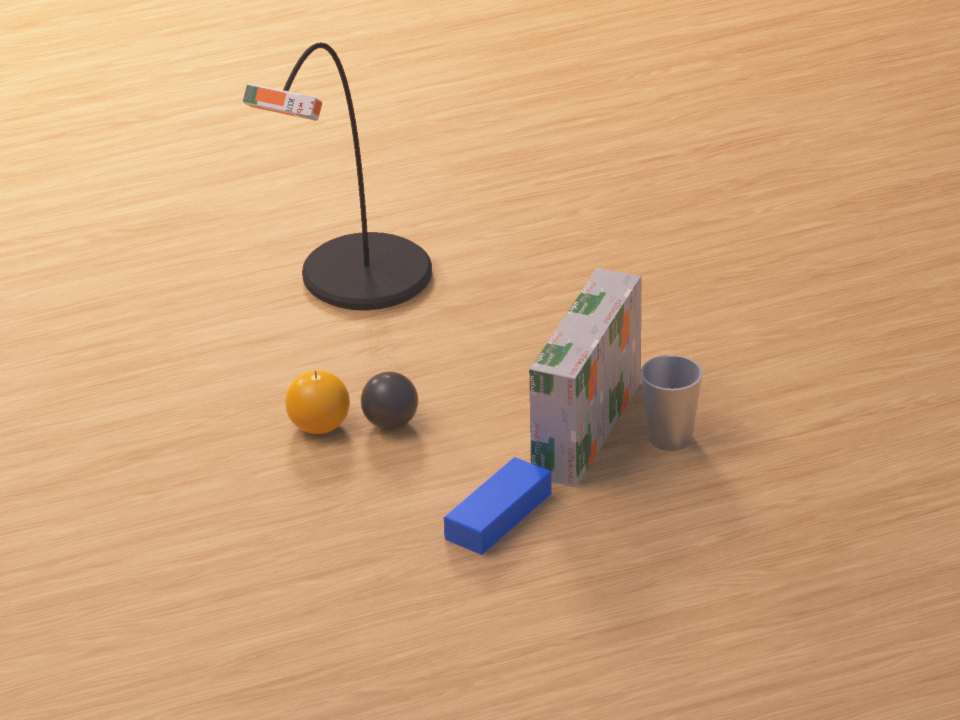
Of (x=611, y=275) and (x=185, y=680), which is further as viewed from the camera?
(x=611, y=275)

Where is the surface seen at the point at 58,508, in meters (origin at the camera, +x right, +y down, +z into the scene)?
(-0.495, 0.174, 3.805)

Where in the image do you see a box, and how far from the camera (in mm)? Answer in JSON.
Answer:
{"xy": [586, 375], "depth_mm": 3764}

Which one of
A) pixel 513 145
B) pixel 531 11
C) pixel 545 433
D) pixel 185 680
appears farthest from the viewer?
pixel 531 11

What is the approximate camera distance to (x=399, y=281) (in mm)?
4155

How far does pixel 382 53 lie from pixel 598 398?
1.022 metres

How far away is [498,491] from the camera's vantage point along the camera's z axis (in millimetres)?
3755

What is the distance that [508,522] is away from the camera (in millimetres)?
3739

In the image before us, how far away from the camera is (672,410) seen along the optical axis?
12.559 feet

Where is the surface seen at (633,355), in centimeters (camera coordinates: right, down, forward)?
(18.6, -0.5, 393.3)

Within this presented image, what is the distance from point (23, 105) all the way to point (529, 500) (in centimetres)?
119.8

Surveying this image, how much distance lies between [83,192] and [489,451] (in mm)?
818

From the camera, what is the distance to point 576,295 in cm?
415.1

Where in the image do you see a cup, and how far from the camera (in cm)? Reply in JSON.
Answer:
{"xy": [671, 400], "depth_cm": 381.8}

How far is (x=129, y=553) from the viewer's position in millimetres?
3731

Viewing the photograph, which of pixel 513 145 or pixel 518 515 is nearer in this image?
pixel 518 515

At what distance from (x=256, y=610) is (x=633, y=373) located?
0.597 metres

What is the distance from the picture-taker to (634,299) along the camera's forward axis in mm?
3890

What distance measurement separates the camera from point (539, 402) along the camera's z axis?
3.765 meters
